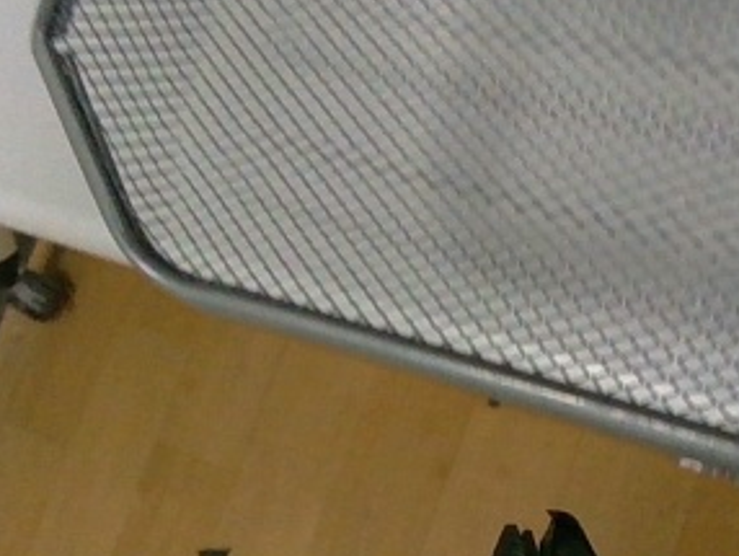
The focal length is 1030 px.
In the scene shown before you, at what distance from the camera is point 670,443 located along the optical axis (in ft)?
0.510

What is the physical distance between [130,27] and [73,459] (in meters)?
1.062

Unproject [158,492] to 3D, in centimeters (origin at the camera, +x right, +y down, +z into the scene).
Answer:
(-23.1, 23.7, 113.5)

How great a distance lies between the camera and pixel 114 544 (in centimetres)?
114.2

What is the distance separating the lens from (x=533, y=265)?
273mm

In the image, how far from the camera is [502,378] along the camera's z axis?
169 mm

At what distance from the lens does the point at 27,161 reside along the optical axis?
36.4 centimetres

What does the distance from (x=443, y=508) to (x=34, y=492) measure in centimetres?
50.4

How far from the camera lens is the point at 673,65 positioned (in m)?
0.272

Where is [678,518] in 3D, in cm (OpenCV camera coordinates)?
(28.1, 21.9, 91.6)

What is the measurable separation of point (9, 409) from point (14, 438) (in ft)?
0.122

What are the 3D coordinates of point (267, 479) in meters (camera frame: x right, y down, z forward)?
(-0.107, 0.214, 1.086)

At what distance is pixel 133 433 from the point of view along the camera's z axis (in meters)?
1.170

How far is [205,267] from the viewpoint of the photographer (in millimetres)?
194

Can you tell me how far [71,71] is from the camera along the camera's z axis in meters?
0.190
